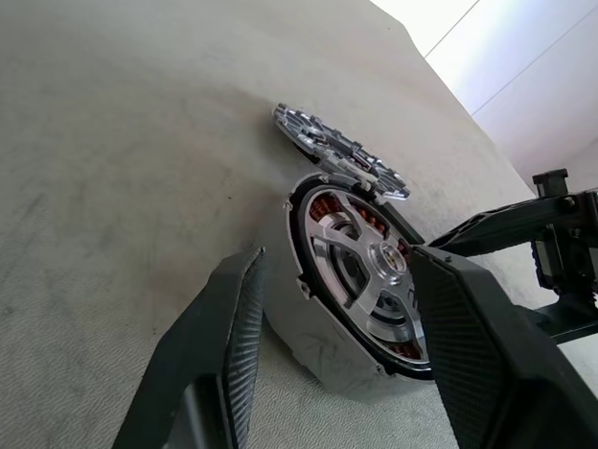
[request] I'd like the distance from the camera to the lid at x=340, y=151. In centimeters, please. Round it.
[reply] 22 cm
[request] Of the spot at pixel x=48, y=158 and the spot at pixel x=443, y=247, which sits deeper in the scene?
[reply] the spot at pixel x=443, y=247
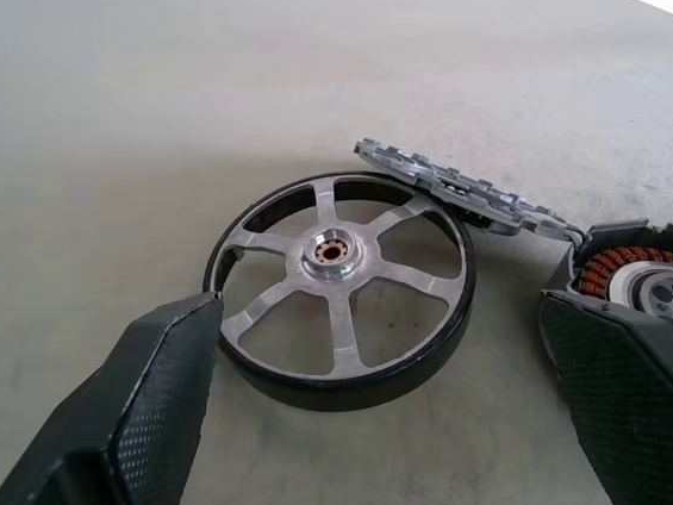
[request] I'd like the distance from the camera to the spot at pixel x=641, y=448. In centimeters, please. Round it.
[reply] 7 cm
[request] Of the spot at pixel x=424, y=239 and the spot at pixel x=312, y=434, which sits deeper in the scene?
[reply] the spot at pixel x=424, y=239
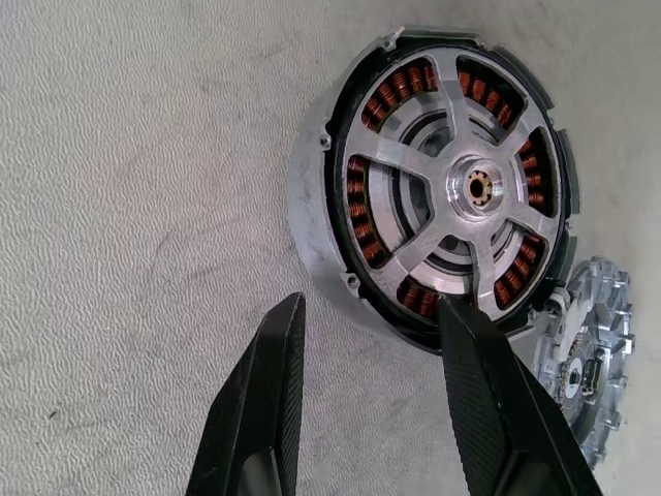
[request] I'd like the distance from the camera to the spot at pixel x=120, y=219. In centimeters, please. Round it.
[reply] 10 cm
